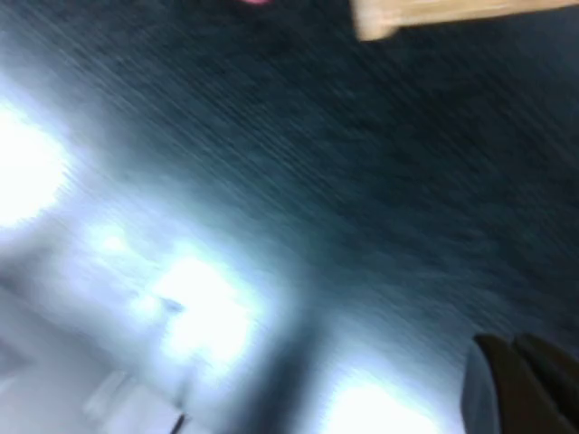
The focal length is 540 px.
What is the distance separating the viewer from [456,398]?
0.312 m
